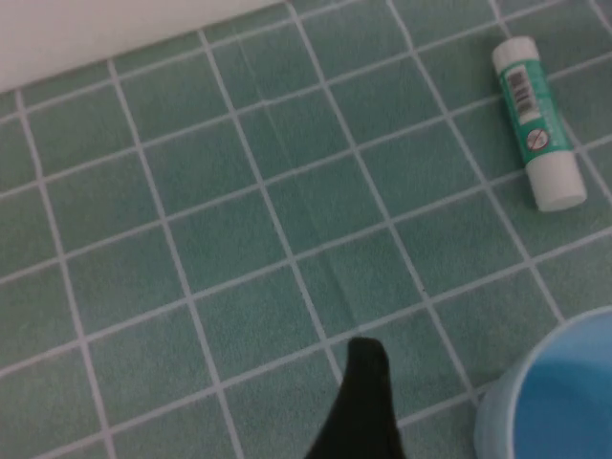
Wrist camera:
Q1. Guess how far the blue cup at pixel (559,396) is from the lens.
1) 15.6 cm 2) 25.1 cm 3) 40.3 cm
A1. 2

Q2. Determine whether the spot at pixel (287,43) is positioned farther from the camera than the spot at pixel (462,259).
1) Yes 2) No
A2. 1

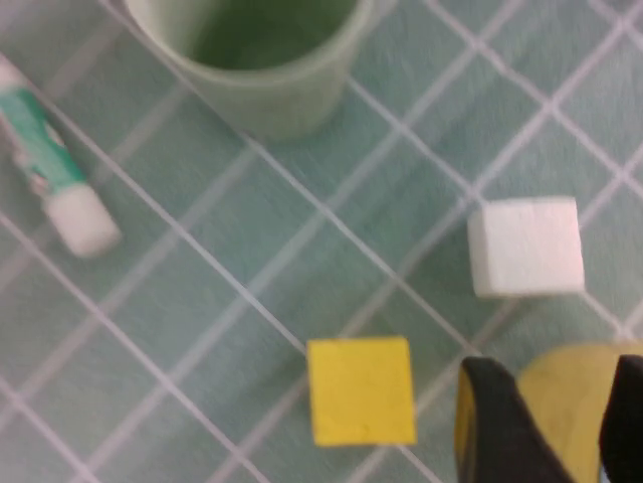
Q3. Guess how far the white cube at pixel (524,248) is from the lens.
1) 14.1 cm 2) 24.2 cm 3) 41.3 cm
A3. 2

